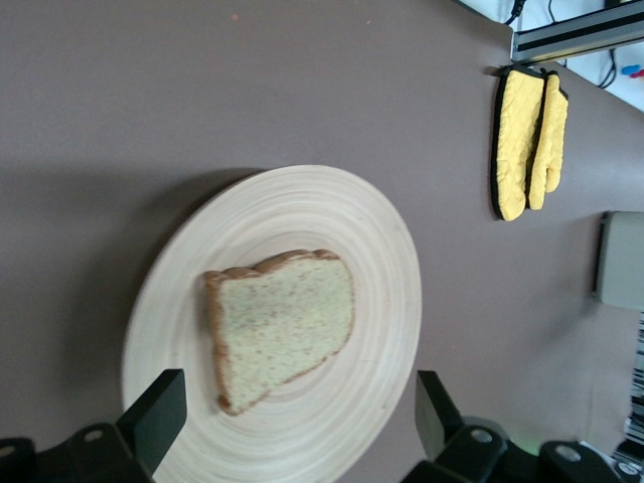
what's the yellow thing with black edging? It looks like a yellow oven mitt or glove with black trim.
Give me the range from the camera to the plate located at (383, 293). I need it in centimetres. 42.4 centimeters.
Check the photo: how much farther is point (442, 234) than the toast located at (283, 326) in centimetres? 20.0 centimeters.
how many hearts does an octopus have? An octopus has three hearts.
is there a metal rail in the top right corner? Yes, a silver metal rail runs across the top right corner.
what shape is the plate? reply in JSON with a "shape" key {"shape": "round"}
